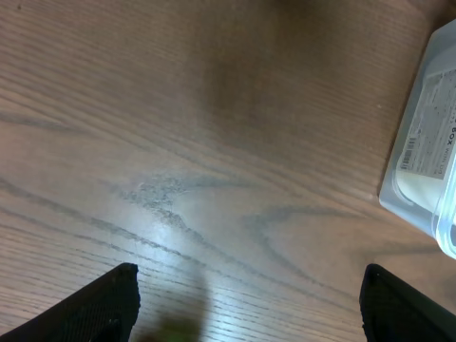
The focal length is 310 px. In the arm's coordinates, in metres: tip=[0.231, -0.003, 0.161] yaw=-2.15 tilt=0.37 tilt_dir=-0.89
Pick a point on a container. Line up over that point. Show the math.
Container: pixel (450, 101)
Going straight down, the gripper lands at: (224, 190)
Gap right in the picture ≈ 0.145 m
Gap up in the picture ≈ 0.070 m
Picture right, in the arm's axes = (cos(yaw), sin(yaw)) = (cos(-2.15), sin(-2.15)) = (-0.547, -0.837)
Picture up, in the arm's axes = (-sin(yaw), cos(yaw)) = (0.837, -0.547)
Move = gap right × picture right + gap up × picture up = 0.145 × (-0.547, -0.837) + 0.070 × (0.837, -0.547) = (-0.021, -0.160) m
New position = tip + move = (0.231, -0.003) + (-0.021, -0.160) = (0.210, -0.163) m
Distance to move = √((-0.021)² + (-0.160)²) = 0.161 m
Lined up before moving (within 0.02 m)? 0.161 ≥ 0.02, so no
